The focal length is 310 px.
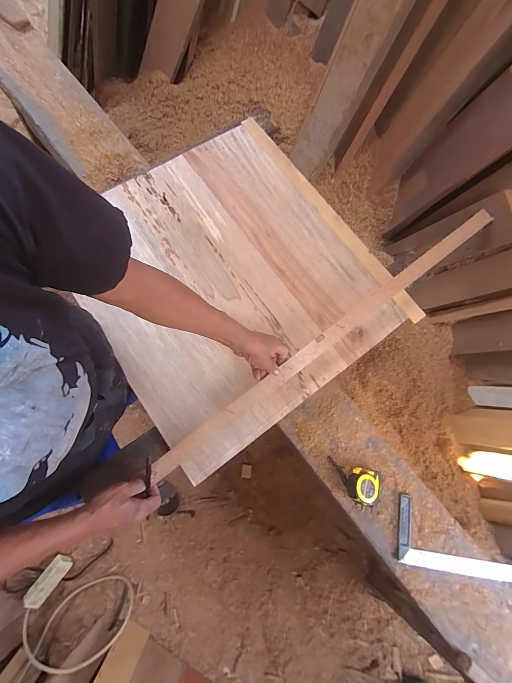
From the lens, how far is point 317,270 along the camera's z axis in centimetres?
76.4

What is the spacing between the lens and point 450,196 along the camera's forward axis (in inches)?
35.29

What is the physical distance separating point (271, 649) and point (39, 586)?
83.3 centimetres

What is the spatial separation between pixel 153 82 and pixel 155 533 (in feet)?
5.94

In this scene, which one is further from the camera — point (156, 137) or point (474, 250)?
point (156, 137)

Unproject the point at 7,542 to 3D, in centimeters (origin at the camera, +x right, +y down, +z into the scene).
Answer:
(-32.8, 26.2, 41.6)

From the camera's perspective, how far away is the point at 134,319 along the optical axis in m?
0.68

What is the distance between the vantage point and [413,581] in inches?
27.26

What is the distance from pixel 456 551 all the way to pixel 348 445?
305 mm

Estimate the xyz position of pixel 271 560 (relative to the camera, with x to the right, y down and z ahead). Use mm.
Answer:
(53, 813, 1229)

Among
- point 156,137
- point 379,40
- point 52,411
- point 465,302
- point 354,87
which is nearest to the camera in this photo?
point 52,411

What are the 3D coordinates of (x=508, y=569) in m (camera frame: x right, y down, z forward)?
(0.533, 0.478, 0.717)

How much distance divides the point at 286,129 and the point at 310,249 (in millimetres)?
520

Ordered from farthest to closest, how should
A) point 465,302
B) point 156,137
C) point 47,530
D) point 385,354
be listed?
point 156,137, point 385,354, point 465,302, point 47,530

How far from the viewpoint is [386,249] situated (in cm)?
104.1

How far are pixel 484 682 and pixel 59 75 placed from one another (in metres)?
1.72

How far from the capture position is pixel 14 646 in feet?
3.69

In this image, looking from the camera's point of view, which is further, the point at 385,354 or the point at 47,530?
the point at 385,354

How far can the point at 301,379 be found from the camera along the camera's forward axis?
0.70 meters

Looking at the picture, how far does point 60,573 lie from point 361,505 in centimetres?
109.6

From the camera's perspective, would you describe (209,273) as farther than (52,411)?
Yes

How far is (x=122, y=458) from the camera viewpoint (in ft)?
2.14

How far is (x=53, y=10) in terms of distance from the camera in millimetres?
1157
